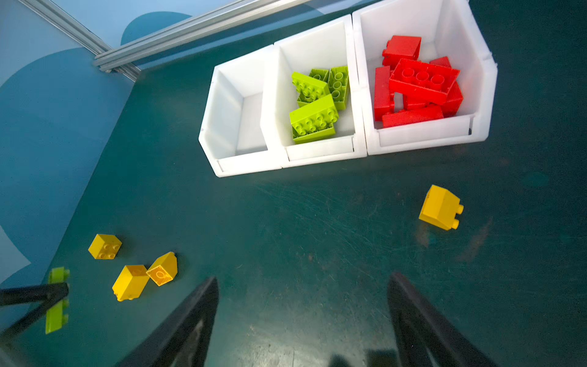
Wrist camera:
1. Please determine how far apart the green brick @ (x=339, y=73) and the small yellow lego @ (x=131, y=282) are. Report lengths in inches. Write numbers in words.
eighteen inches
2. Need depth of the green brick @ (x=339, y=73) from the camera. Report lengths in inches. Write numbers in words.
thirteen inches
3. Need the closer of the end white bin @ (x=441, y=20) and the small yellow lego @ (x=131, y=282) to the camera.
the end white bin
